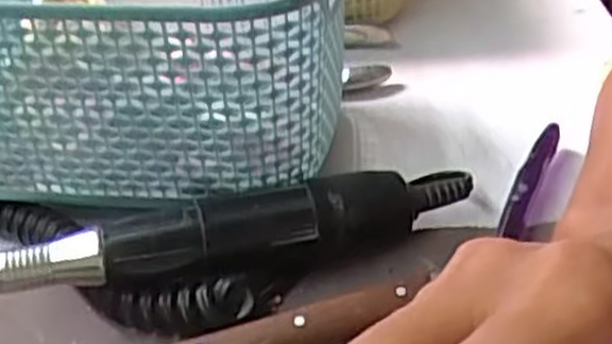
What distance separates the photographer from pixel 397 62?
410 mm

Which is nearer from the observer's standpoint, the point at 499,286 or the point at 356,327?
the point at 499,286

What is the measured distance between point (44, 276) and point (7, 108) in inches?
2.51

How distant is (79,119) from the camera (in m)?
0.30

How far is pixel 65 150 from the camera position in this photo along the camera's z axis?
30.6cm

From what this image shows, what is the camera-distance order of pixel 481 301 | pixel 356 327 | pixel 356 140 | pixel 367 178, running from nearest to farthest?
1. pixel 481 301
2. pixel 356 327
3. pixel 367 178
4. pixel 356 140

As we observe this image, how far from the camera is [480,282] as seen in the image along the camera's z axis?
0.553ft

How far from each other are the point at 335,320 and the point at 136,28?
0.369 ft

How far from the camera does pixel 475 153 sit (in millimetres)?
355

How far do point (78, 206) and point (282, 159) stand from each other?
0.08 meters

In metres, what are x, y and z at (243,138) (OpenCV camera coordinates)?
(-0.021, -0.012, 0.292)

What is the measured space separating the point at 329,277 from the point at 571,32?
20.4cm

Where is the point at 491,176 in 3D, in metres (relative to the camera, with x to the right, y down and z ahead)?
(0.076, 0.002, 0.344)

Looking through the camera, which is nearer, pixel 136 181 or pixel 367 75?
pixel 136 181

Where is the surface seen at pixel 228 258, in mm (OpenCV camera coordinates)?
(-26, 29, 285)

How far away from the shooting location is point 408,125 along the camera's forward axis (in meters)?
0.37

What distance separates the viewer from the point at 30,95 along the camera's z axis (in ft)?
0.97

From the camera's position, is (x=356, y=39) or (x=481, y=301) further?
(x=356, y=39)

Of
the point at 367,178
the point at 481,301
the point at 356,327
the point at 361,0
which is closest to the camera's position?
the point at 481,301

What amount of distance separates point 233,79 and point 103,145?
5.7cm

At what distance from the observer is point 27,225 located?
12.94 inches

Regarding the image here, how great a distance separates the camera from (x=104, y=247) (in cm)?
27.6

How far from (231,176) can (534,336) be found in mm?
173
